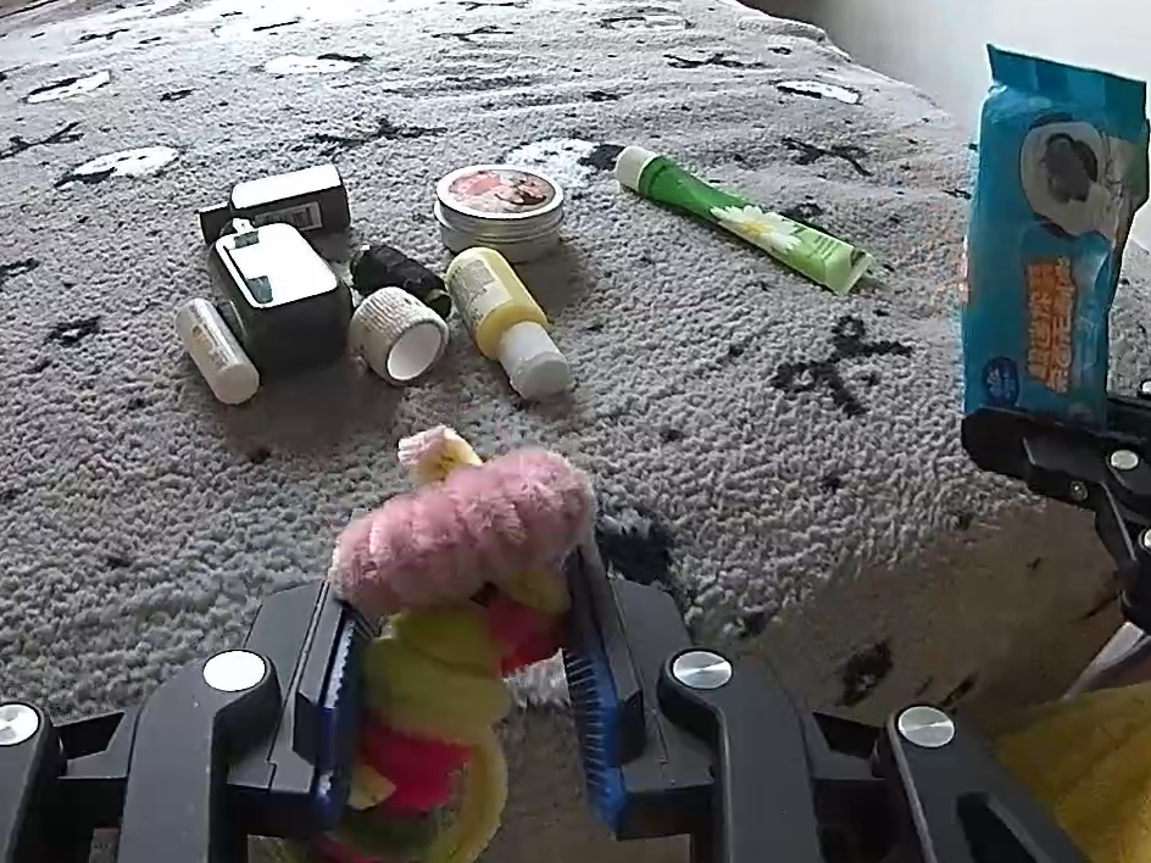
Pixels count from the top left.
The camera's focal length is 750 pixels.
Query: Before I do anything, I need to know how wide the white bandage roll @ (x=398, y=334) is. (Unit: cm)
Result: Roughly 3.8cm.
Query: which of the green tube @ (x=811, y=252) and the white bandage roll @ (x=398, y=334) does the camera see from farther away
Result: The green tube.
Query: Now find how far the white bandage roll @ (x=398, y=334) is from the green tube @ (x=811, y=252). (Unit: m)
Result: Roughly 0.234m.
